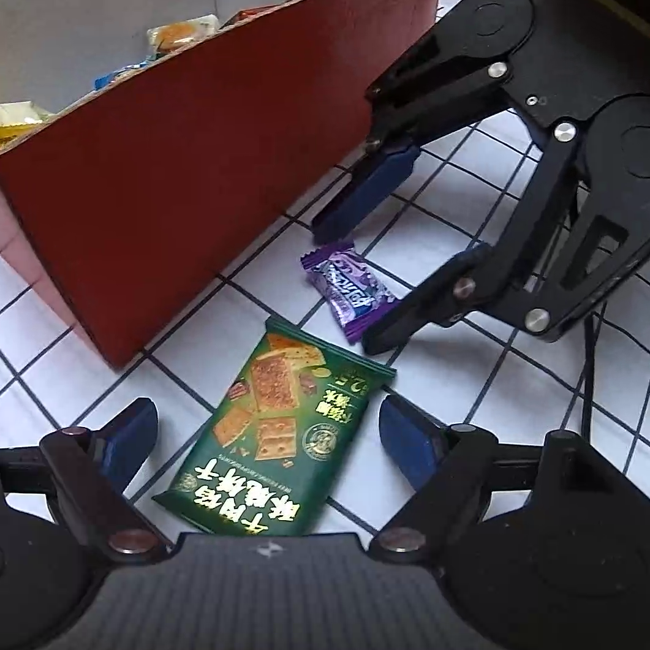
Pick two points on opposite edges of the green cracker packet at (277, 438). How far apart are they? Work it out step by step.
True size ≈ 4.6 cm
Edges: (218, 406), (337, 471)
Size in the image = √((337 - 218)² + (471 - 406)²) = 136 px
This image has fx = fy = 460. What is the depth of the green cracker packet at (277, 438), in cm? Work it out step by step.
Distance from the camera = focal length × true size / size in the image = 460 × 4.6 / 136 = 15.6 cm
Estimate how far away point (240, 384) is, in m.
0.16
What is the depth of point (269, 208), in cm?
20.6
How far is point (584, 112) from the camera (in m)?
0.12
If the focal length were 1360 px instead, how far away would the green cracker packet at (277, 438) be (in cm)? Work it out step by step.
Distance from the camera = focal length × true size / size in the image = 1360 × 4.6 / 136 = 46.0 cm
